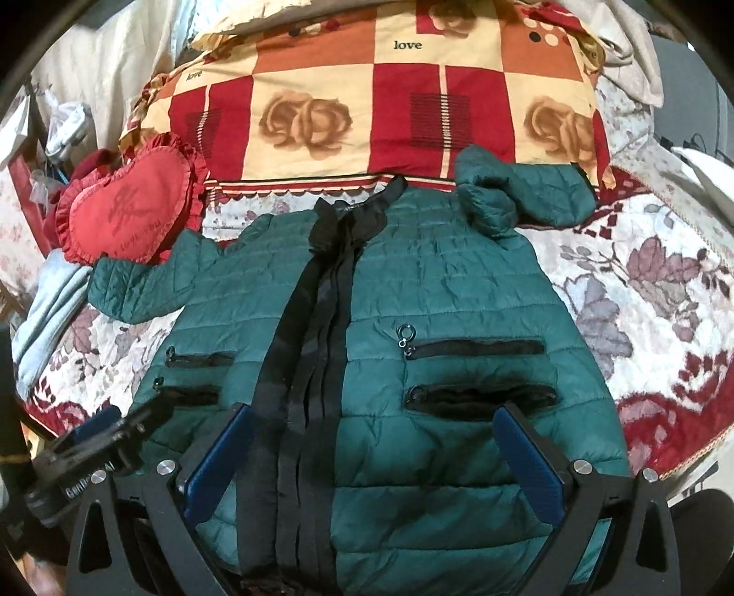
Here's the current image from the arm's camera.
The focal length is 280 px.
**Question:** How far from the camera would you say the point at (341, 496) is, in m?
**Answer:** From the viewpoint of this photo, the point at (341, 496) is 0.155 meters away.

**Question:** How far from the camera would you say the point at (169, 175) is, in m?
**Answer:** From the viewpoint of this photo, the point at (169, 175) is 0.462 meters away.

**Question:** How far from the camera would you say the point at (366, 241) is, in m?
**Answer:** From the viewpoint of this photo, the point at (366, 241) is 0.351 meters away.

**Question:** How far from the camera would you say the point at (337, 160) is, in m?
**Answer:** From the viewpoint of this photo, the point at (337, 160) is 0.461 meters away.

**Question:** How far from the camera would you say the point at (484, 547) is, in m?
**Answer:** From the viewpoint of this photo, the point at (484, 547) is 0.125 meters away.

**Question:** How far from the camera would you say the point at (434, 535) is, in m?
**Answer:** From the viewpoint of this photo, the point at (434, 535) is 0.138 meters away.

